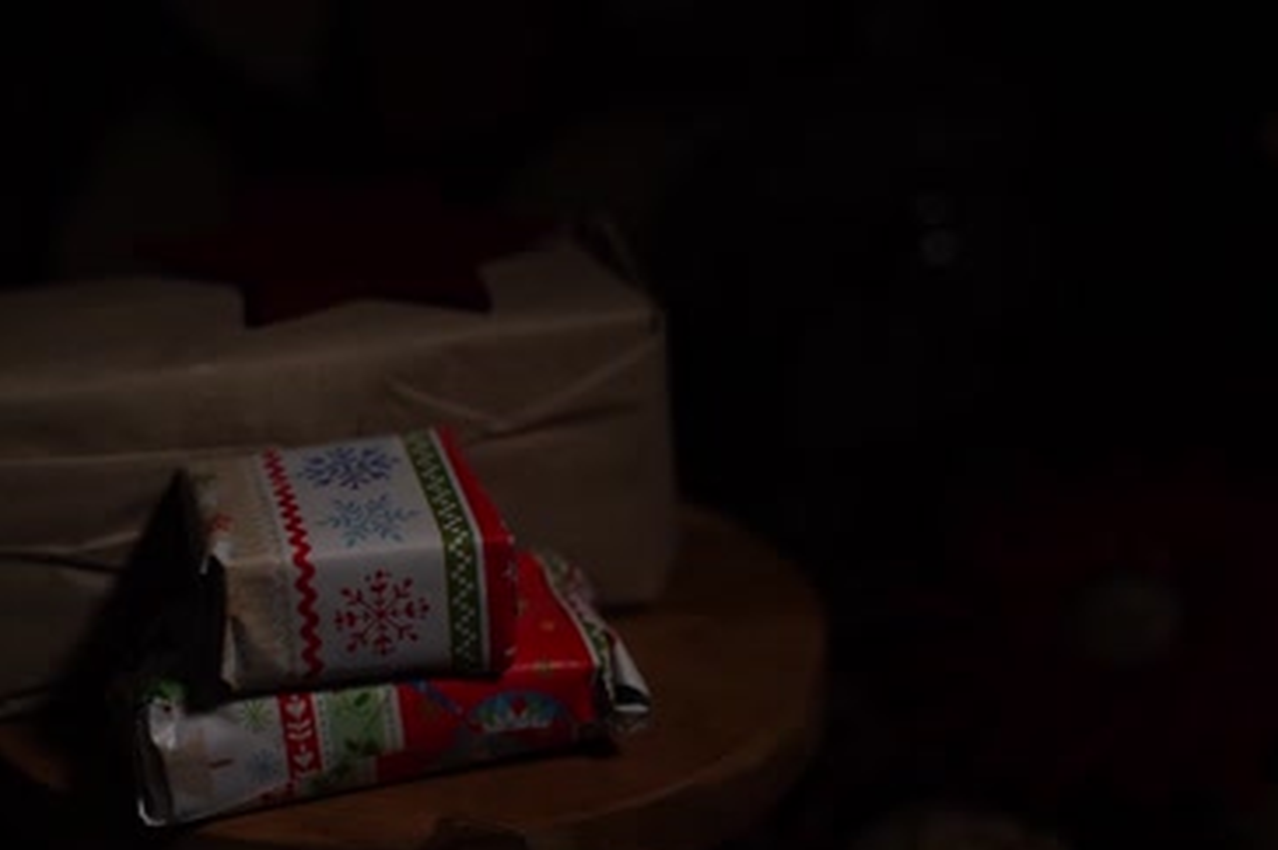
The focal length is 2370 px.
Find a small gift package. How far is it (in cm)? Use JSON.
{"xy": [393, 715], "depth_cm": 65.7}
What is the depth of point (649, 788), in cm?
67.2
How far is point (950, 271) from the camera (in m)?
0.910
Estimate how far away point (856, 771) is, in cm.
96.1
